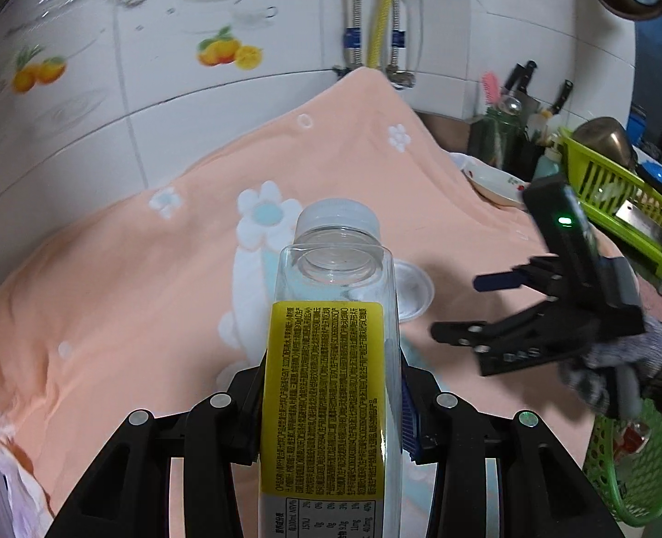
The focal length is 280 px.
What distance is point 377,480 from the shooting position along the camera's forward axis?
0.205 ft

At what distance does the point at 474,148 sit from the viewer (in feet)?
2.00

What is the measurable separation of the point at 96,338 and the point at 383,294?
0.33m

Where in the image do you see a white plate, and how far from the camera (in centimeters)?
[492,181], 53.9 centimeters

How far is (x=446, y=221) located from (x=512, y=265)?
123mm

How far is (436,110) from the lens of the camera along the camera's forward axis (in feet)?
2.01

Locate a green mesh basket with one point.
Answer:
(632, 464)

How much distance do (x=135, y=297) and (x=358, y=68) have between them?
19.00 inches

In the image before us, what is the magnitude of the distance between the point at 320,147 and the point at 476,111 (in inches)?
20.26

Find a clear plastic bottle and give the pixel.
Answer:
[332,367]

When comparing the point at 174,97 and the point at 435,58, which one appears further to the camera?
the point at 435,58

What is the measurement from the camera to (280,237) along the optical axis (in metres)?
0.38

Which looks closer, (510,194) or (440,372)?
(440,372)

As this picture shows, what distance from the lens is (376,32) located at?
40.6 centimetres

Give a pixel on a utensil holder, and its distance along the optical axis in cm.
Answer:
(503, 132), 57.3 cm

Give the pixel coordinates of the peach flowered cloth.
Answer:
(147,276)

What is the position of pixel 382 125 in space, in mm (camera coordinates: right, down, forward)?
(84, -236, 422)

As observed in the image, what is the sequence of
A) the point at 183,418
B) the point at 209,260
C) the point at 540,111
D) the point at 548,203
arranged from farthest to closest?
the point at 540,111, the point at 209,260, the point at 548,203, the point at 183,418

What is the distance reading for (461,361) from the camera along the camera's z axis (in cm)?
24.9

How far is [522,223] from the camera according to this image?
417mm

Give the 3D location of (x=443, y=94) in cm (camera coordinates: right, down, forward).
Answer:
(27.8, -43.6, 57.3)

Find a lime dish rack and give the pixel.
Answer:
(617,198)

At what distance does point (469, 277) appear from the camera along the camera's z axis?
0.33 meters
